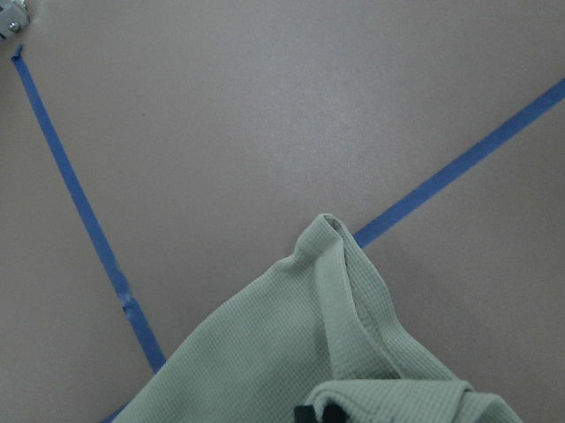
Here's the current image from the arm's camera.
<question>Which one's nearer, the spot at (195,137) or the spot at (453,141)?</question>
<answer>spot at (453,141)</answer>
<question>Give me the depth of the spot at (169,382). Give it in inches. Digits only.</question>
<answer>9.2</answer>
<question>Estimate how far from the lens the spot at (208,245) is. Give it in inches. Digits only.</question>
<answer>10.3</answer>
